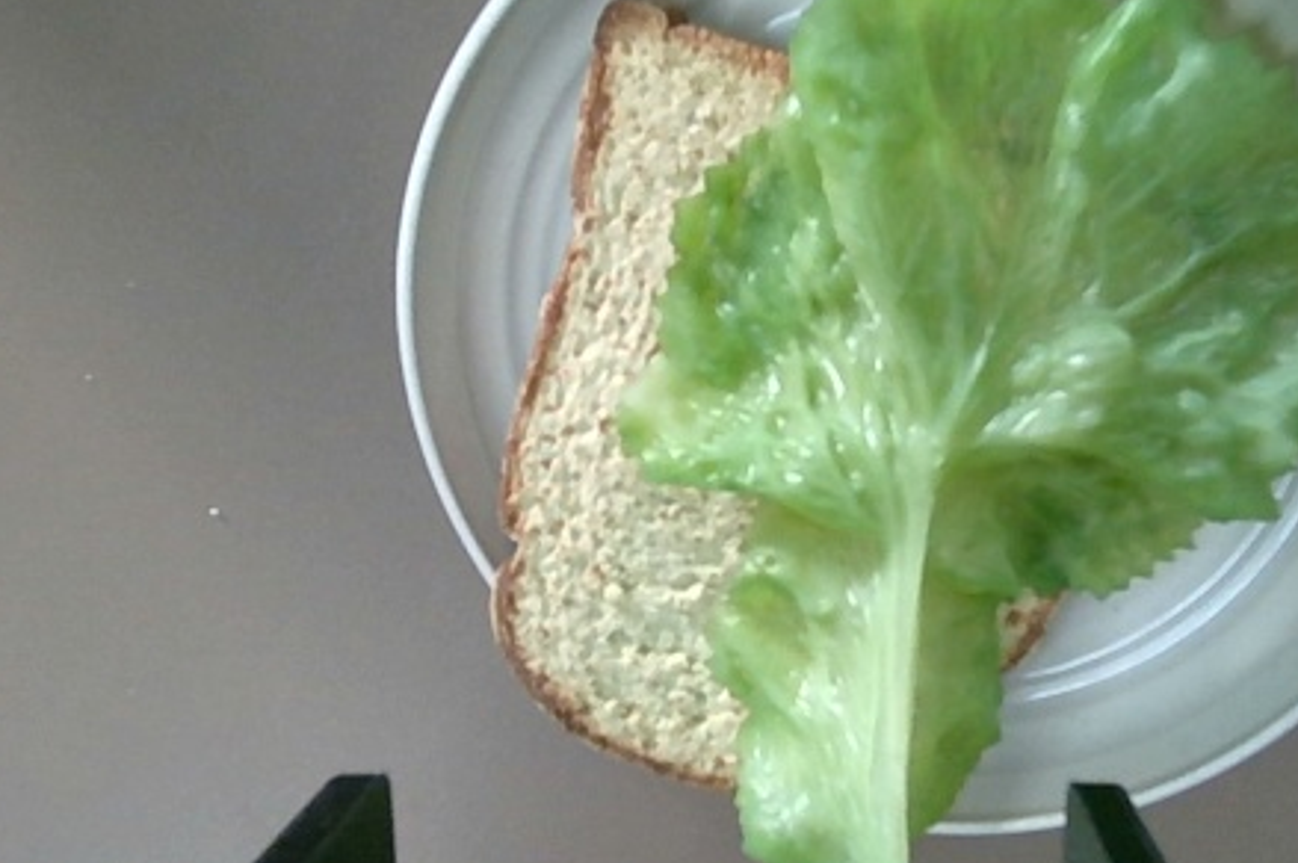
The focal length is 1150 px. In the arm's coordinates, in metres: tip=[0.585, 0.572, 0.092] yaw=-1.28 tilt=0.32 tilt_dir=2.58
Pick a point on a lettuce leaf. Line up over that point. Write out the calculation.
Lettuce leaf: pixel (1003, 373)
Where the gripper would land: (798, 683)
Gap right in the image ≈ 0.031 m
Gap up in the image ≈ 0.052 m
Image right, in the arm's axes = (cos(yaw), sin(yaw)) = (cos(-1.28), sin(-1.28)) = (0.287, -0.958)
Image up, in the arm's axes = (-sin(yaw), cos(yaw)) = (0.958, 0.287)
Move = gap right × image right + gap up × image up = 0.031 × (0.287, -0.958) + 0.052 × (0.958, 0.287) = (0.059, -0.015) m
New position = tip + move = (0.585, 0.572) + (0.059, -0.015) = (0.644, 0.557) m
Length of the move = √(0.059² + (-0.015)²) = 0.061 m
Lined up to begin with (within 0.02 m)? 0.061 ≥ 0.02, so no
